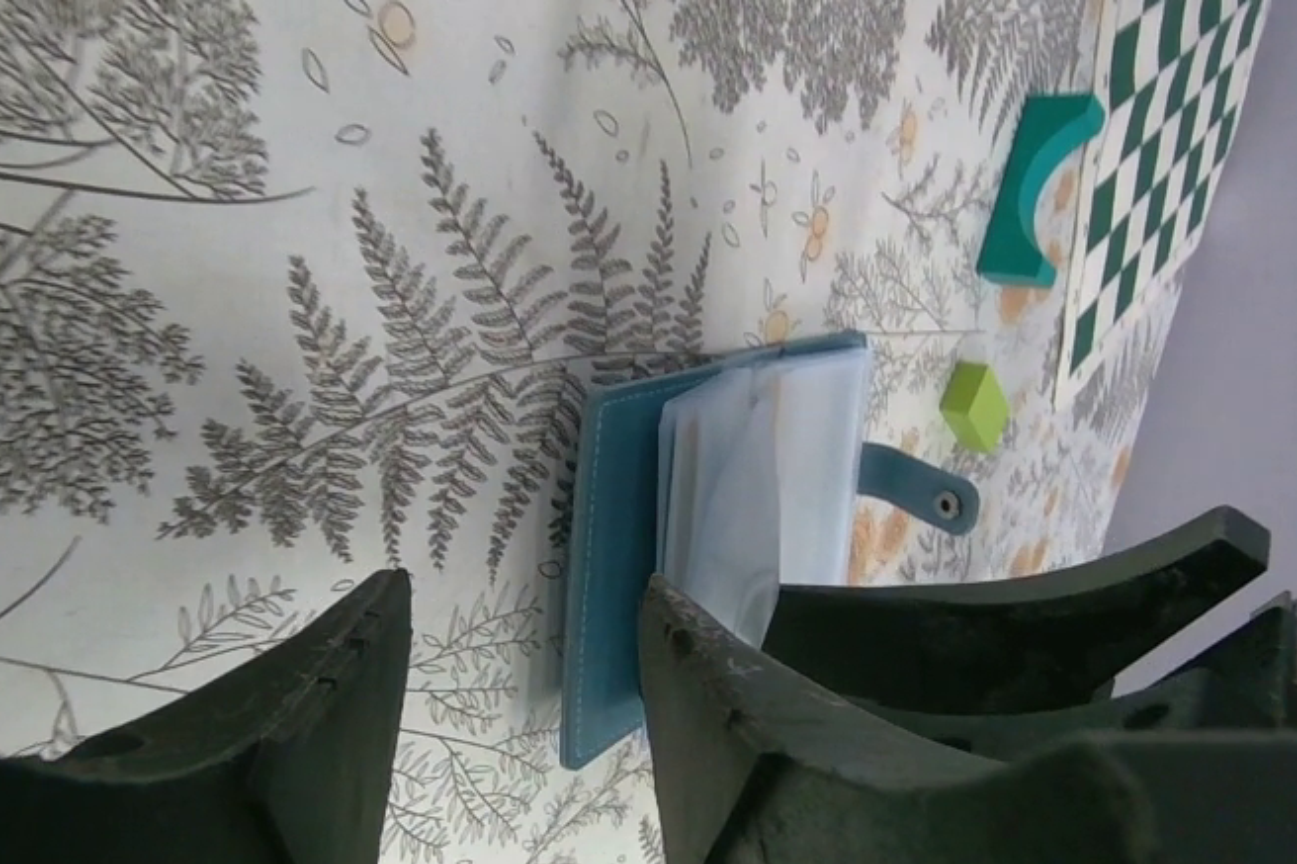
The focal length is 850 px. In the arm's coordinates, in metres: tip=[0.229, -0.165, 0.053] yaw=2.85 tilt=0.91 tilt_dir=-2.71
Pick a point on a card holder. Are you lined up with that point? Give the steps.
Card holder: pixel (617, 513)
Spot straight below the gripper: (378, 524)
Error right in the image ≈ 0.058 m
Error up in the image ≈ -0.008 m
Image right, in the arm's axes = (cos(yaw), sin(yaw)) = (cos(2.85), sin(2.85)) = (-0.958, 0.287)
Image up, in the arm's axes = (-sin(yaw), cos(yaw)) = (-0.287, -0.958)
Move = error right * image right + error up * image up = 0.058 * (-0.958, 0.287) + (-0.008) * (-0.287, -0.958) = (-0.053, 0.024) m
Target = tip + move = (0.229, -0.165) + (-0.053, 0.024) = (0.176, -0.141) m
Length of the move = sqrt((-0.053)^2 + 0.024^2) = 0.058 m
Lined up (within 0.02 m)? 0.058 >= 0.02, so no
